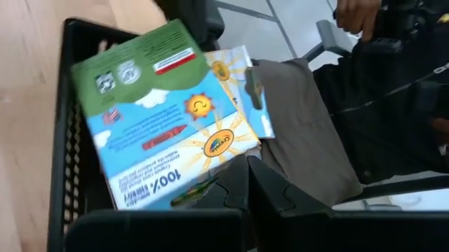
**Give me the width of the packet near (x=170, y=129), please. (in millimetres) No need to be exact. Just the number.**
72

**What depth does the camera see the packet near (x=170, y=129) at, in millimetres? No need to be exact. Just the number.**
115

